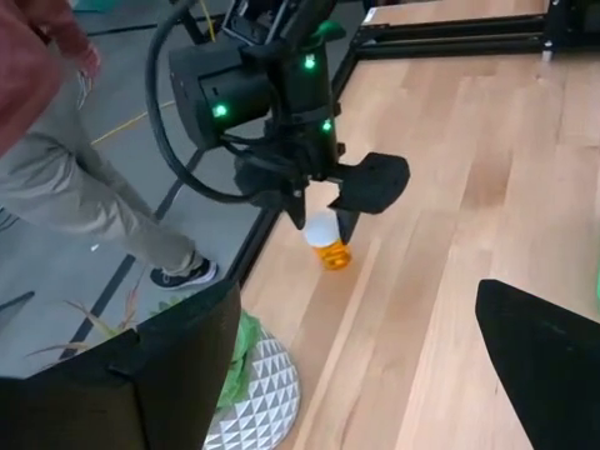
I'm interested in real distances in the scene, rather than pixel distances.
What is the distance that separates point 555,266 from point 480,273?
0.245ft

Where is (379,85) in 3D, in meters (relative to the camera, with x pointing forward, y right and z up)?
(0.690, 0.136, 0.239)

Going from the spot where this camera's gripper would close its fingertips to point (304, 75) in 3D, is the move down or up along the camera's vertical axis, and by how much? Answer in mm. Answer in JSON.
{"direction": "up", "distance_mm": 143}

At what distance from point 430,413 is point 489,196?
0.877ft

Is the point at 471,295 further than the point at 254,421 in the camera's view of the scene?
Yes

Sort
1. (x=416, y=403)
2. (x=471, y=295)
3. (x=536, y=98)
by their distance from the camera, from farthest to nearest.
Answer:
(x=536, y=98)
(x=471, y=295)
(x=416, y=403)

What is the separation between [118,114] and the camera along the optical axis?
9.499 feet

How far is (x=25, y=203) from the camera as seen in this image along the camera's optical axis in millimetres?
1089

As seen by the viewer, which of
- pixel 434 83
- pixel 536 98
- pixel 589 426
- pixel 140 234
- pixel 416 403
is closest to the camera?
pixel 589 426

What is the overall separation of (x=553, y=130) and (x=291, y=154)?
1.251 ft

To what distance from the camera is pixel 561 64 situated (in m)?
0.58

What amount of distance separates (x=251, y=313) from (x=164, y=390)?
0.44 metres

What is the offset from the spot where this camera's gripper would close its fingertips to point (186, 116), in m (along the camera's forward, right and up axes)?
(0.217, -0.104, 0.107)

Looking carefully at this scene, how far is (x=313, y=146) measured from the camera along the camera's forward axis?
36.9cm

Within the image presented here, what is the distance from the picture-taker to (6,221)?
100.45 inches

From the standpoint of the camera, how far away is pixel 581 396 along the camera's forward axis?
65mm

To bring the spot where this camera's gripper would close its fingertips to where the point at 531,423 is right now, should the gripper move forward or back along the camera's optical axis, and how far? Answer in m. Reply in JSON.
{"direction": "back", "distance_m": 0.030}

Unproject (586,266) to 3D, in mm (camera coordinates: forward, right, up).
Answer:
(407, 297, -43)

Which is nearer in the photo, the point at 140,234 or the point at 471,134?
the point at 471,134

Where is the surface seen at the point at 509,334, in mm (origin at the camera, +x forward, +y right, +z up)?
(86, 45, -24)

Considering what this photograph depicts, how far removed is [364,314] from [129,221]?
3.646 ft

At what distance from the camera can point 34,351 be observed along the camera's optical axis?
1.83 meters

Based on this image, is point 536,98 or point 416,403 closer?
point 416,403

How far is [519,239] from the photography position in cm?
44.8

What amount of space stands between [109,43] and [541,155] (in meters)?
4.18

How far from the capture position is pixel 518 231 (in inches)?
17.85

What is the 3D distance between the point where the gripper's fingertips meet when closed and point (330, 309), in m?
0.38
